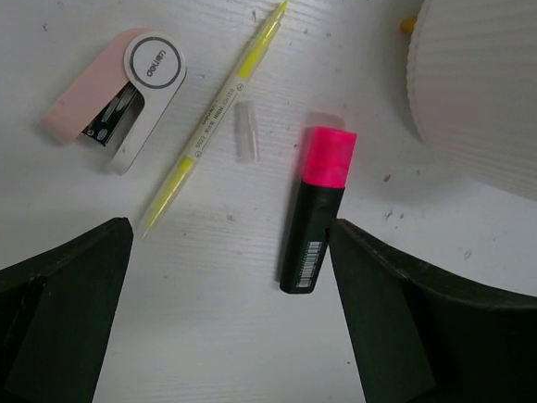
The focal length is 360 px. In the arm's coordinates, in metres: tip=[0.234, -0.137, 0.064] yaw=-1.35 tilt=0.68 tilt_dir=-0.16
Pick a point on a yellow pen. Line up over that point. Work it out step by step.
Yellow pen: at (235, 83)
Where the gripper would land: (202, 188)
Gap right in the image ≈ 0.018 m
Gap up in the image ≈ 0.056 m
Image right, in the arm's axes = (cos(yaw), sin(yaw)) = (cos(-1.35), sin(-1.35)) = (0.219, -0.976)
Image up, in the arm's axes = (-sin(yaw), cos(yaw)) = (0.976, 0.219)
Move = gap right × image right + gap up × image up = 0.018 × (0.219, -0.976) + 0.056 × (0.976, 0.219) = (0.059, -0.005) m
New position = tip + move = (0.234, -0.137) + (0.059, -0.005) = (0.293, -0.142) m
Length of the move = √(0.059² + (-0.005)²) = 0.059 m
Lined up already (within 0.02 m)? 0.059 ≥ 0.02, so no
